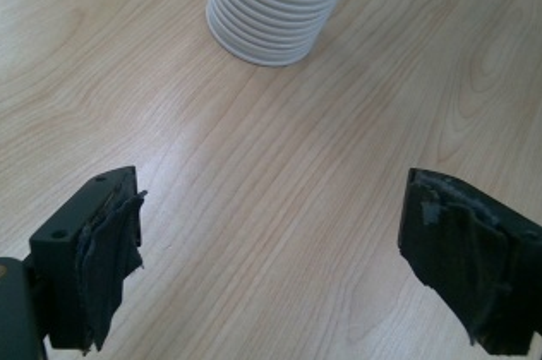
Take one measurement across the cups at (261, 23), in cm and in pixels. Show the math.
Physical span ≈ 6.9 cm
Edge pixels: (208, 23), (325, 23)
Apparent span = 325 - 208 = 117 px
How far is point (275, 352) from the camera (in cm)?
16.5
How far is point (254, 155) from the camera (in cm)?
20.3
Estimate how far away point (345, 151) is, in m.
0.217
